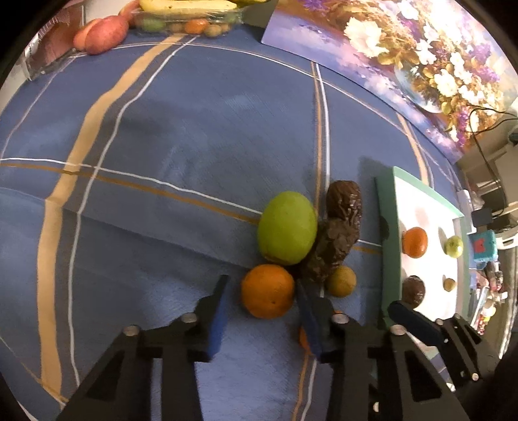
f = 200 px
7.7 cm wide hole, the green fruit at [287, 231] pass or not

Yes

